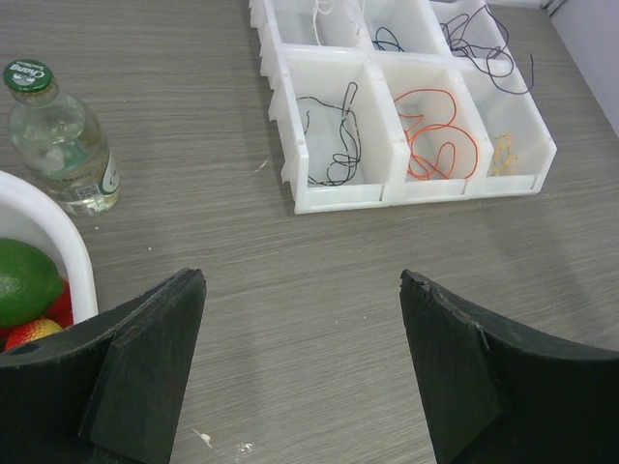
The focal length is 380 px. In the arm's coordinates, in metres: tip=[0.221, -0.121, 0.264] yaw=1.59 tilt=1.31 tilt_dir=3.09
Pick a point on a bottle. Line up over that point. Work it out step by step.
Bottle: at (59, 137)
Where the gripper would land: (236, 354)
Offset right in the image ~ -0.152 m
Offset up in the image ~ 0.133 m
Image right, in the arm's axes = (cos(yaw), sin(yaw)) = (cos(1.59), sin(1.59)) = (-0.019, 1.000)
Image up, in the arm's axes = (-sin(yaw), cos(yaw)) = (-1.000, -0.019)
Move = offset right * image right + offset up * image up = -0.152 * (-0.019, 1.000) + 0.133 * (-1.000, -0.019) = (-0.130, -0.155) m
New position = tip + move = (0.221, -0.121) + (-0.130, -0.155) = (0.091, -0.276) m
Distance to move = sqrt((-0.130)**2 + (-0.155)**2) = 0.202 m
Lined up before moving (within 0.02 m)? 0.202 >= 0.02, so no
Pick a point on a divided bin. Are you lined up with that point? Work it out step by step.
Divided bin: at (385, 169)
Where the gripper would land: (236, 354)
Offset right in the image ~ 0.149 m
Offset up in the image ~ 0.204 m
Image right, in the arm's axes = (cos(yaw), sin(yaw)) = (cos(1.59), sin(1.59)) = (-0.019, 1.000)
Image up, in the arm's axes = (-sin(yaw), cos(yaw)) = (-1.000, -0.019)
Move = offset right * image right + offset up * image up = 0.149 * (-0.019, 1.000) + 0.204 * (-1.000, -0.019) = (-0.207, 0.145) m
New position = tip + move = (0.221, -0.121) + (-0.207, 0.145) = (0.014, 0.024) m
Distance to move = sqrt((-0.207)**2 + 0.145**2) = 0.253 m
Lined up (within 0.02 m)? 0.253 >= 0.02, so no
